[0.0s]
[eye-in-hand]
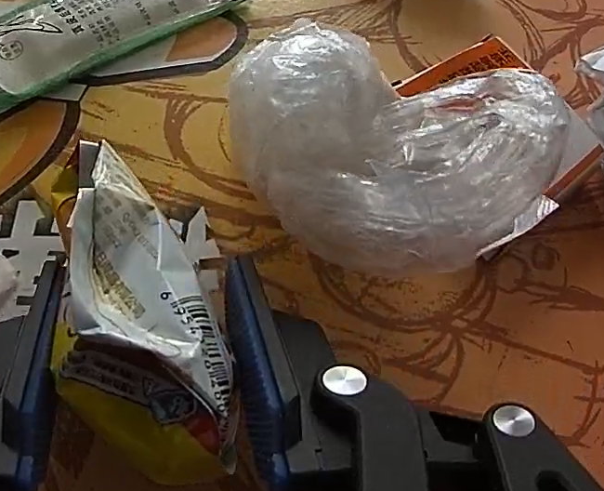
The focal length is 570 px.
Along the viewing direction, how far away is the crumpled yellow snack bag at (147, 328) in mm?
That's 93 mm.
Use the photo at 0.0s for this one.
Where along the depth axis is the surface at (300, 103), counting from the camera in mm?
I'd estimate 113 mm.
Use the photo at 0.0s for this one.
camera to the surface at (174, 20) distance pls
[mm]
About 163 mm from the camera.
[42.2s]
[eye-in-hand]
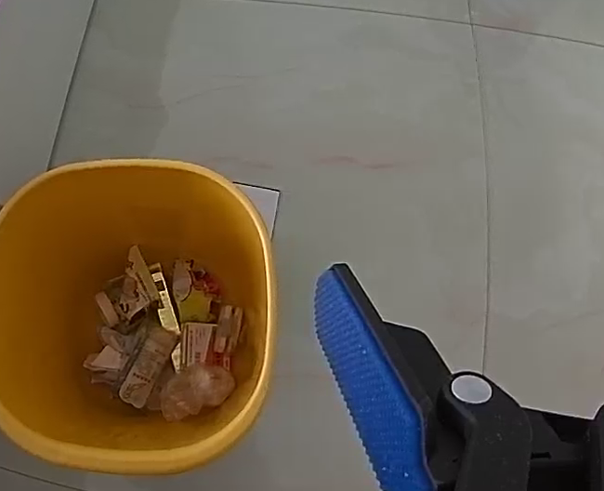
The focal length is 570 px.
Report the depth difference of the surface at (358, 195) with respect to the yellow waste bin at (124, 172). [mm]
The surface at (358, 195) is farther by 401 mm.
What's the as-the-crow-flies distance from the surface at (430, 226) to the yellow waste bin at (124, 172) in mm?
Looks like 510 mm.
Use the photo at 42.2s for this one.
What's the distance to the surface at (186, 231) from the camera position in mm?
That's 521 mm.
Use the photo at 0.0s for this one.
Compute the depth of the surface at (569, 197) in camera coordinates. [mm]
It's about 157 mm away.
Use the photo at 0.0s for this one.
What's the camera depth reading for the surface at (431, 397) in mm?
It's about 128 mm away.
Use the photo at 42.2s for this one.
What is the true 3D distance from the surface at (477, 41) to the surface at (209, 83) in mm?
Looks like 459 mm.
